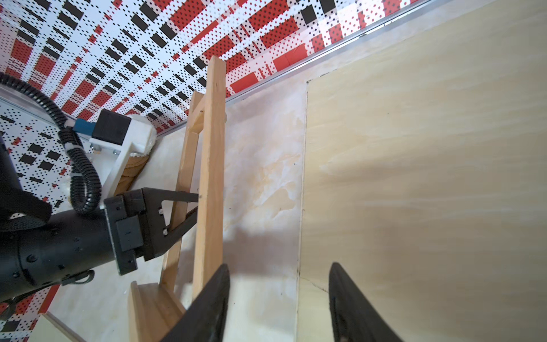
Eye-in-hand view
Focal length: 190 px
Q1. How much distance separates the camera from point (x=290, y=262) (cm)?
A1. 18.0 centimetres

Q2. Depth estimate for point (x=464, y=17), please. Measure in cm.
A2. 19.5 centimetres

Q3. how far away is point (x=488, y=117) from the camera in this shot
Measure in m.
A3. 0.147 metres

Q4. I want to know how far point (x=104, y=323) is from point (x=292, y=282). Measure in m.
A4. 0.329 metres

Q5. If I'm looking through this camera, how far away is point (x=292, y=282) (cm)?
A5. 17.1 centimetres

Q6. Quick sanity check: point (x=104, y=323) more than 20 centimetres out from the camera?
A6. yes

